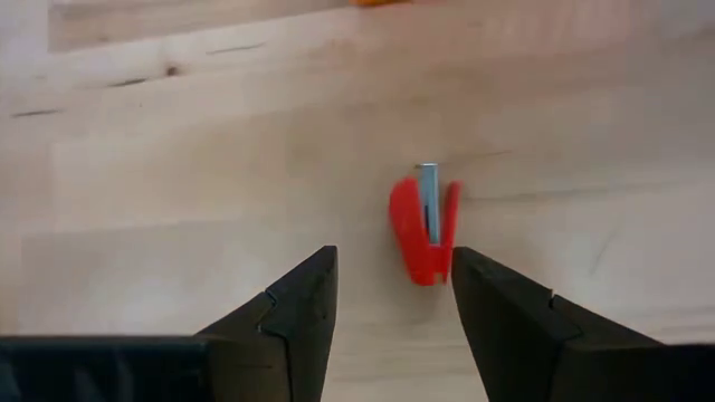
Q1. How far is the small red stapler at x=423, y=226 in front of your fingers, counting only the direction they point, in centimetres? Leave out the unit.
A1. 3.2

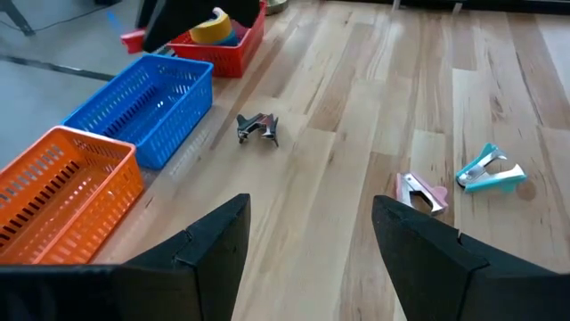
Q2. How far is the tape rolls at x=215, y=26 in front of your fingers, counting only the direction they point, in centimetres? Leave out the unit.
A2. 34.4

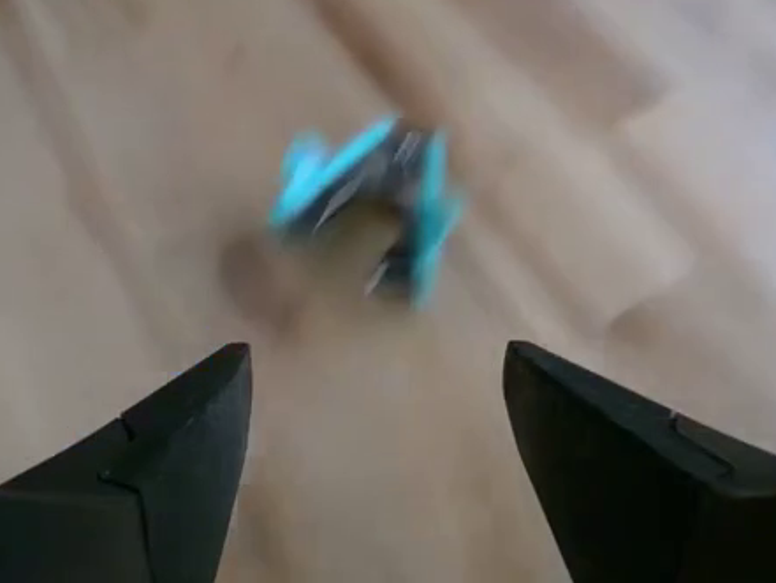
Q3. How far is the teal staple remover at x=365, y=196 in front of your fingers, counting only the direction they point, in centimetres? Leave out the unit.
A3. 7.3

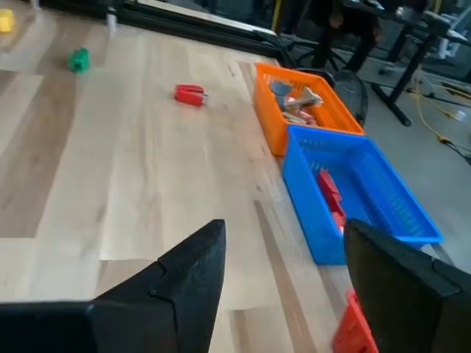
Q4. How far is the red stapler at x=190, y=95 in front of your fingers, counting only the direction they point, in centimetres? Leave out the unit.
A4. 33.0

